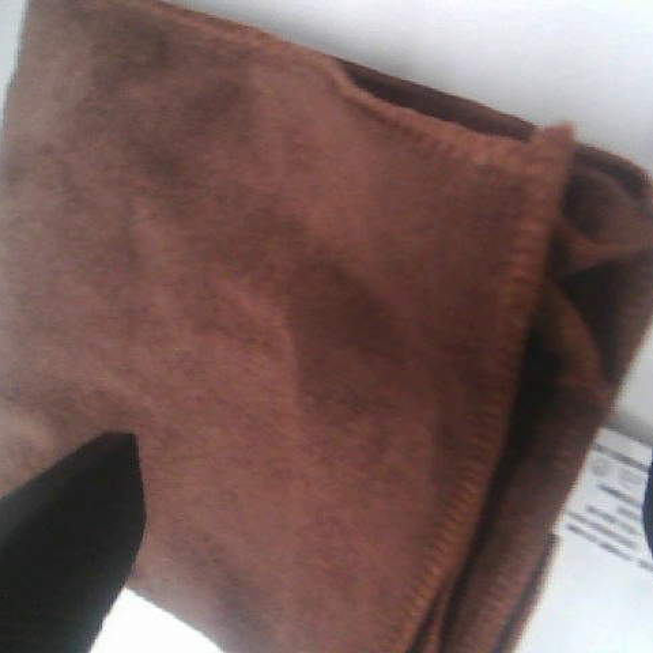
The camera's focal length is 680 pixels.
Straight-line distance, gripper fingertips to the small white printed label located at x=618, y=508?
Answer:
5.7 cm
